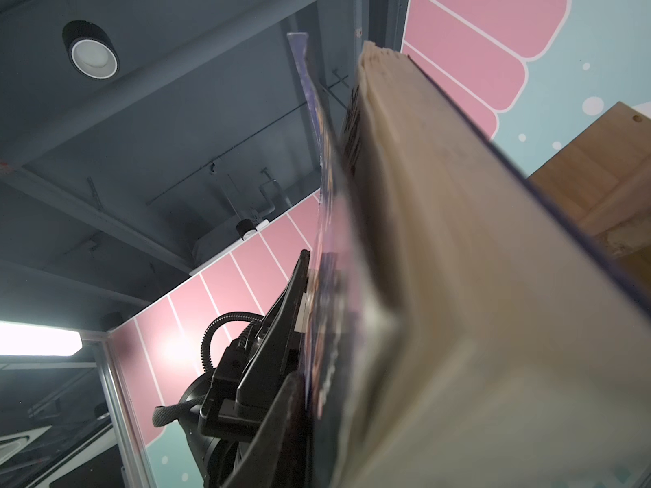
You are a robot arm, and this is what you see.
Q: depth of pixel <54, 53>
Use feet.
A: 4.6 feet
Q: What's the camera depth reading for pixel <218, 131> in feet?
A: 9.2 feet
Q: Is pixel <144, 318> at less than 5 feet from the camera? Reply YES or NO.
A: YES
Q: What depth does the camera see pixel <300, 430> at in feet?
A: 0.3 feet
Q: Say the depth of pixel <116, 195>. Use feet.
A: 8.1 feet
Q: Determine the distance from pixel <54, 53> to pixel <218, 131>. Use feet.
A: 4.7 feet
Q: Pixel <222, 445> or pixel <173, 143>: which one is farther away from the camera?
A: pixel <173, 143>
